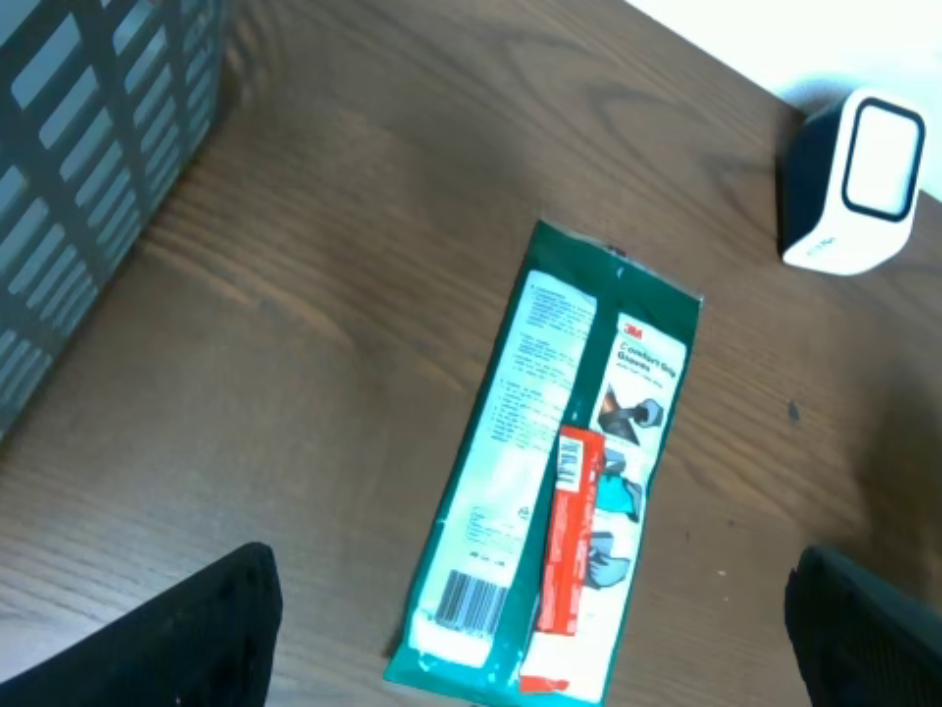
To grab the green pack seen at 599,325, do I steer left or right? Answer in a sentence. Relative to my fingers, the green pack seen at 599,325 is on my right.
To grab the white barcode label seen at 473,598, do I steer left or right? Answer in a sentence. Relative to my fingers, the white barcode label seen at 473,598 is on my left.
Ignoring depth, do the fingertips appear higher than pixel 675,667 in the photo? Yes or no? Yes.
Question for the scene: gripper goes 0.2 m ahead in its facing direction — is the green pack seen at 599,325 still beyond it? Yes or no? Yes.
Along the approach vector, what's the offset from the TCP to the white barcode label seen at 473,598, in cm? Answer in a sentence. The forward distance from the fingertips along the approach axis to the white barcode label seen at 473,598 is 19.7 cm.
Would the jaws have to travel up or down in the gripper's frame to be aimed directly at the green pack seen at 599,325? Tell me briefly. Move the gripper down.
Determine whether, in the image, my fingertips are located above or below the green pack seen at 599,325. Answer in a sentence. In the image, the fingertips are below the green pack seen at 599,325.
